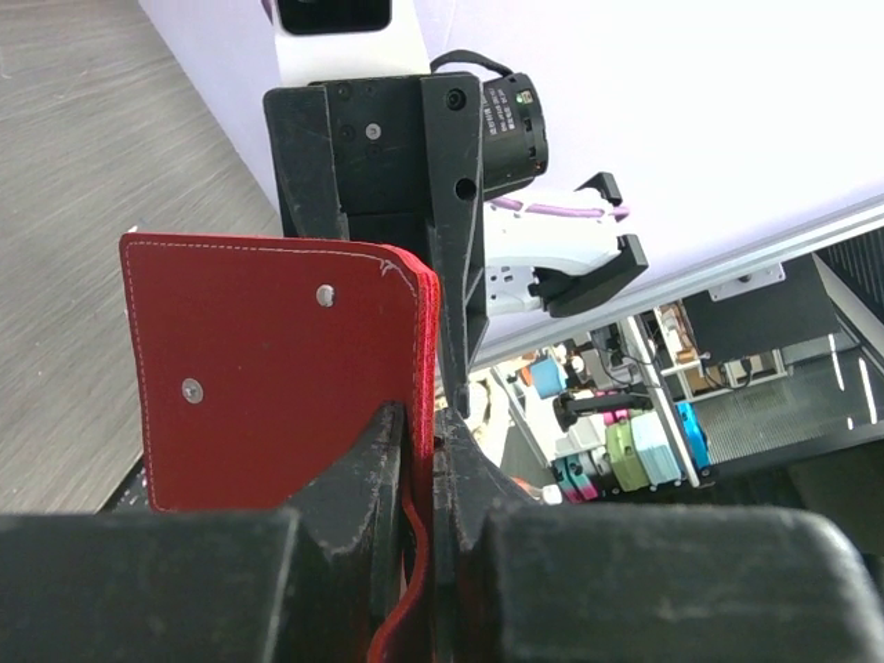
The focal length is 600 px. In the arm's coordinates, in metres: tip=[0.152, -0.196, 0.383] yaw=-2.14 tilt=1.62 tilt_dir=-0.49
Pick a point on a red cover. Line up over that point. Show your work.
Red cover: pixel (296, 362)
Spot straight below the gripper: (277, 459)
Error right in the image ≈ -0.021 m (measured parallel to the ground, though from here the point appears right of the landing spot)
Error up in the image ≈ 0.008 m
Image right, in the arm's axes = (cos(yaw), sin(yaw)) = (cos(-2.14), sin(-2.14)) = (-0.539, -0.842)
Image up, in the arm's axes = (-sin(yaw), cos(yaw)) = (0.842, -0.539)
Move = error right × image right + error up × image up = -0.021 × (-0.539, -0.842) + 0.008 × (0.842, -0.539) = (0.018, 0.013) m
Goal = tip + move = (0.152, -0.196) + (0.018, 0.013) = (0.170, -0.183) m
Length of the move = √(0.018² + 0.013²) = 0.022 m
Lined up already (within 0.02 m)? 0.022 ≥ 0.02, so no
